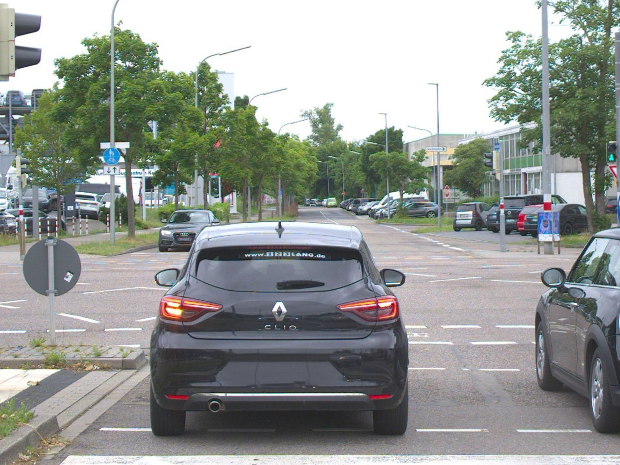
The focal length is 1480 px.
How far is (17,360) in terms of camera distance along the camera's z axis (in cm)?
1412

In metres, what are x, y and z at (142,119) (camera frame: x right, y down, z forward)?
(-5.94, -3.98, 52.73)

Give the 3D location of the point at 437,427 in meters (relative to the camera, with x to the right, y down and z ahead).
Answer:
(0.90, 1.37, 10.51)

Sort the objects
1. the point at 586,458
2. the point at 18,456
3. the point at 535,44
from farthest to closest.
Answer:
1. the point at 535,44
2. the point at 586,458
3. the point at 18,456

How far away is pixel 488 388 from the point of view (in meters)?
12.7

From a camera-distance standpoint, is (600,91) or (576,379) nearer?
(576,379)

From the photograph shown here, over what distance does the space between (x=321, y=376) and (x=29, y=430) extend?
1.93m

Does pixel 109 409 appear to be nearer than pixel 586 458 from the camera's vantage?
No

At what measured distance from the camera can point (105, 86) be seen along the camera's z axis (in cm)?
5324

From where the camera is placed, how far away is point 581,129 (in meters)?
55.5

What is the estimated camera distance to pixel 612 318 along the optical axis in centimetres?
973

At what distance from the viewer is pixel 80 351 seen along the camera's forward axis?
48.2 ft

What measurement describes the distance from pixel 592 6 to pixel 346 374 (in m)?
50.6

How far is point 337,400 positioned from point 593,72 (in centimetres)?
4723

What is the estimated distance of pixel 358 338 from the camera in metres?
9.14

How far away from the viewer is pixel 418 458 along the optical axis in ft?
29.8

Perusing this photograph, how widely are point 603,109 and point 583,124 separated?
271cm

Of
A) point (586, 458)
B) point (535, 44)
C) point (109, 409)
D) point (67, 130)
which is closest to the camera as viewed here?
point (586, 458)

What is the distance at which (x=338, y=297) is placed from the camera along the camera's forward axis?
30.1 ft

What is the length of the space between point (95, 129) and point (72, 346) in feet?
130

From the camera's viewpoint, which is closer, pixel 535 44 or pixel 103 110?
pixel 103 110

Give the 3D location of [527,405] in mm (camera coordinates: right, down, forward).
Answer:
(1738, 1370, 11841)

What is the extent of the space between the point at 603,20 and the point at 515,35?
460cm
